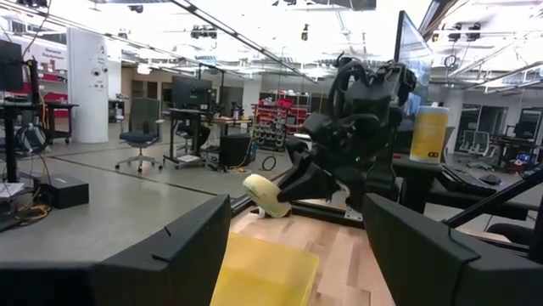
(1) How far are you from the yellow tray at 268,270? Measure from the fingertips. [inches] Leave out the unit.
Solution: 16.7
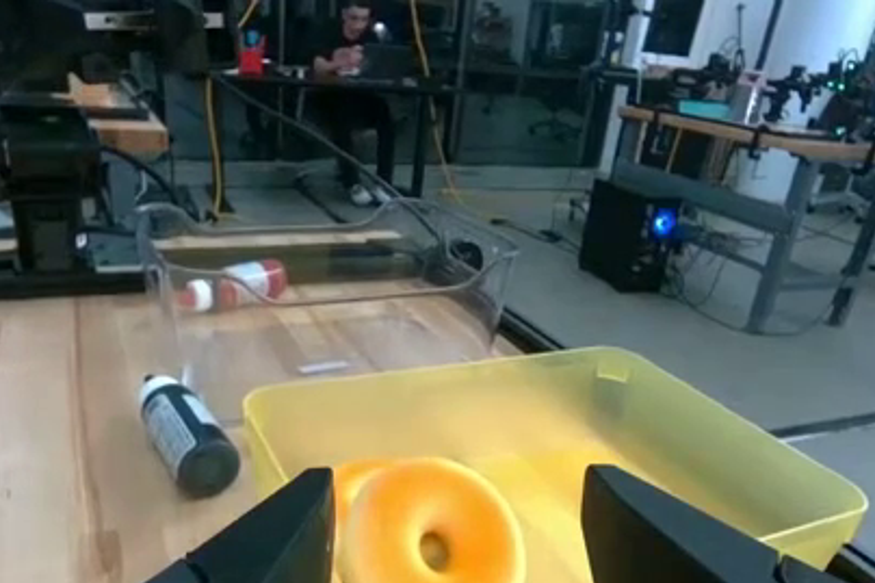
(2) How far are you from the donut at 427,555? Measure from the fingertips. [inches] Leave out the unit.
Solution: 7.9
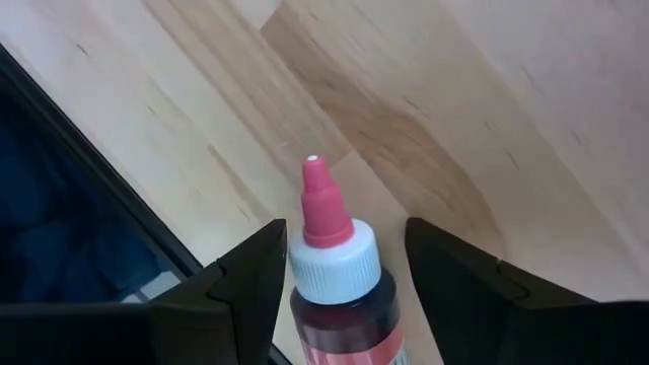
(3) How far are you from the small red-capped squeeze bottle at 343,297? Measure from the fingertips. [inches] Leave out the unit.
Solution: 0.9
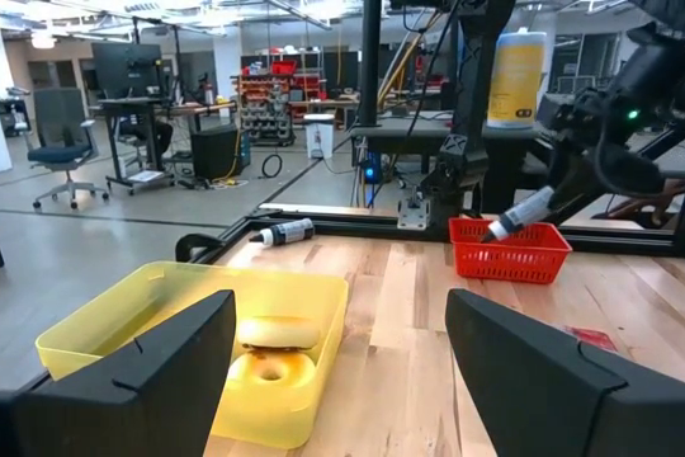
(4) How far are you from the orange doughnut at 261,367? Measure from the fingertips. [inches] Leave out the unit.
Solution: 11.2
